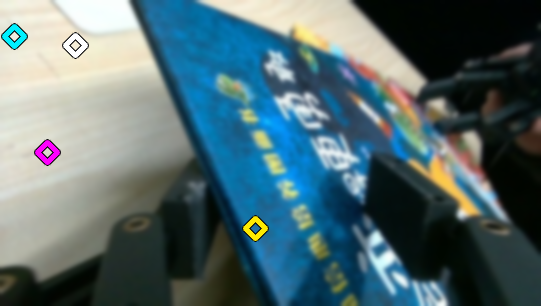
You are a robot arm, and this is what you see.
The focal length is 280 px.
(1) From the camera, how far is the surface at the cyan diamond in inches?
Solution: 5.9 inches.
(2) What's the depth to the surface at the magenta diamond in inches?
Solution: 5.1 inches.
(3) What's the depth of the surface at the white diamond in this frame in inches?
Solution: 6.6 inches.
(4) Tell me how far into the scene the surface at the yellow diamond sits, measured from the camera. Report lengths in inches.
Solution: 2.7 inches.
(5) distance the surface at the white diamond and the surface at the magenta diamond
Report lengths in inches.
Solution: 3.0 inches.
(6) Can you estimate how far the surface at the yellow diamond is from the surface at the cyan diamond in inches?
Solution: 7.1 inches.
